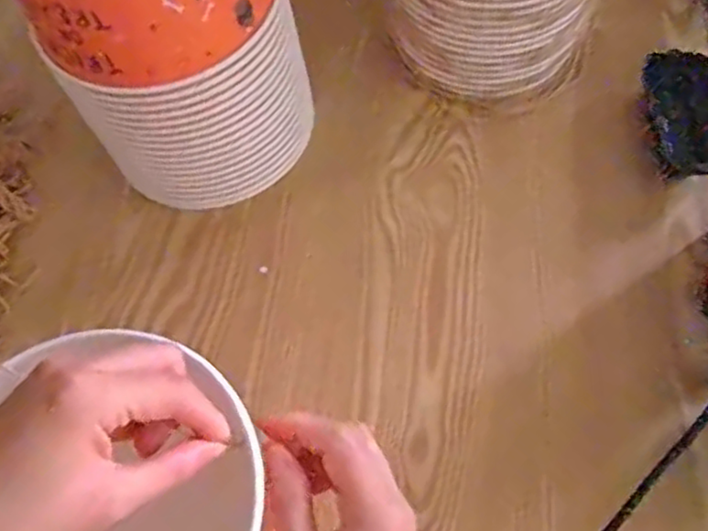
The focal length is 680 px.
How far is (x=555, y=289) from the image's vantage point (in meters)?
0.477

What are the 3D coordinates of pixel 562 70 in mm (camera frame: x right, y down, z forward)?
(172, -160, 550)

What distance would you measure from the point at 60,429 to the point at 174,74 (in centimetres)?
22.4

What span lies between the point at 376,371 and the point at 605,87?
298mm

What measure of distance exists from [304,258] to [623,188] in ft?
0.812

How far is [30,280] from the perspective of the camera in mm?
523

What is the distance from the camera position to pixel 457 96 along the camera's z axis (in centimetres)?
55.5

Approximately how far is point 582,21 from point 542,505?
35.0 cm

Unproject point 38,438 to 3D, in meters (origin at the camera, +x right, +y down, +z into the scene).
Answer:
(-0.119, 0.065, 0.268)

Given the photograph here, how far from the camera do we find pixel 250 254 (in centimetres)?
50.8

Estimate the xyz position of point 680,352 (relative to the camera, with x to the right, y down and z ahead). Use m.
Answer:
(0.212, 0.057, 0.437)

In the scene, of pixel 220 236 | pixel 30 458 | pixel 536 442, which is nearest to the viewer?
pixel 30 458

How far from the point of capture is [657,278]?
46.9 cm

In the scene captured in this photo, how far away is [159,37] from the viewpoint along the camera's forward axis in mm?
384

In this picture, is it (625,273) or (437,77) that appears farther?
(437,77)

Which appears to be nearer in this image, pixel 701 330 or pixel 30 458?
pixel 30 458

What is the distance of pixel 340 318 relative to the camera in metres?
0.480

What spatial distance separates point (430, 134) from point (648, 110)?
0.173m

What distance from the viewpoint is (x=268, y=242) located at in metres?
0.511

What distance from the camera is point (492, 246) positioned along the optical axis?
498 mm

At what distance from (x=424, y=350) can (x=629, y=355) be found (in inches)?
5.30

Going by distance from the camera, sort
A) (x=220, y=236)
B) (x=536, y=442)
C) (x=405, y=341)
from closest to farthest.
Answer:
(x=536, y=442) < (x=405, y=341) < (x=220, y=236)

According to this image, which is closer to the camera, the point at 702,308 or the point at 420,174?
the point at 702,308
